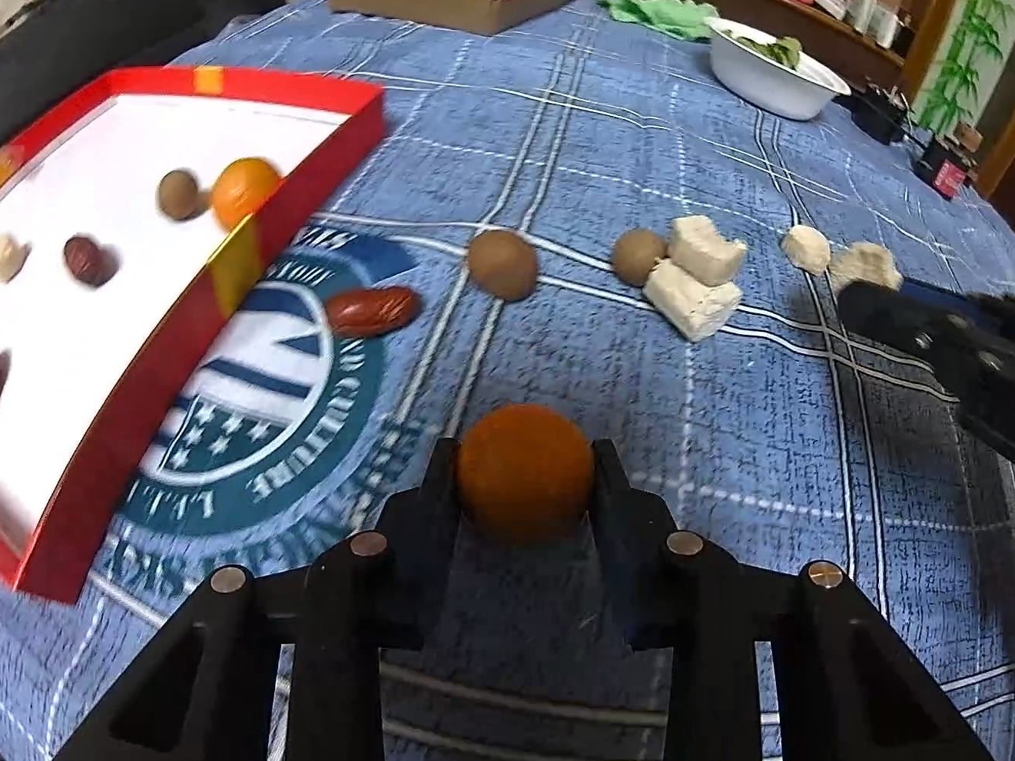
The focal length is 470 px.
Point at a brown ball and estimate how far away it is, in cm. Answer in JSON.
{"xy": [501, 258], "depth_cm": 15.6}
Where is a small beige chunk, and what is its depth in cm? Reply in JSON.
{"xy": [804, 244], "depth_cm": 19.8}
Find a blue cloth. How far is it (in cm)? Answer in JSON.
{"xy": [791, 441], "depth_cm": 14.4}
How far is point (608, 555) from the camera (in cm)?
8.4
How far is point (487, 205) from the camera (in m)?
0.201
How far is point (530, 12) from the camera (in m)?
0.395
